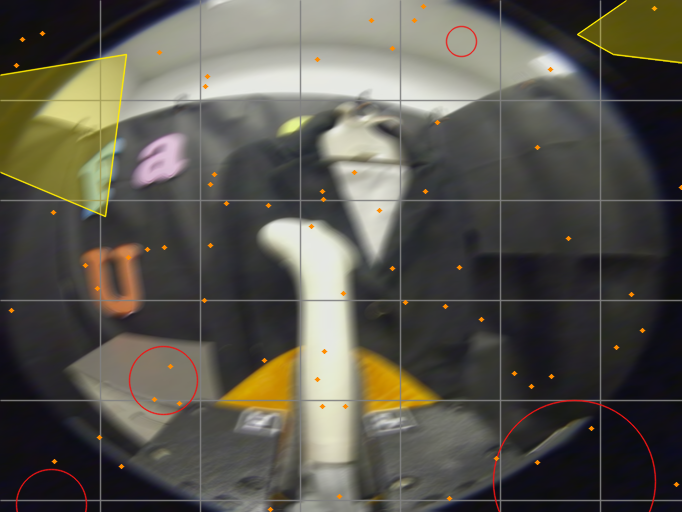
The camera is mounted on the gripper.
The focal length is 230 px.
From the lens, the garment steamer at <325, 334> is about 4.4 inches away.
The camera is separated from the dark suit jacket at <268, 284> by 10.0 inches.
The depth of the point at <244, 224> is 10.3 inches.
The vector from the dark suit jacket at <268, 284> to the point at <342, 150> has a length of 9.8 inches.
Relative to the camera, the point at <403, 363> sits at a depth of 11.2 inches.
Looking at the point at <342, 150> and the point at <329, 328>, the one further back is the point at <342, 150>.
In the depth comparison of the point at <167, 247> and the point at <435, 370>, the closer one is the point at <435, 370>.
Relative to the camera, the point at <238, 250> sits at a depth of 10.2 inches.
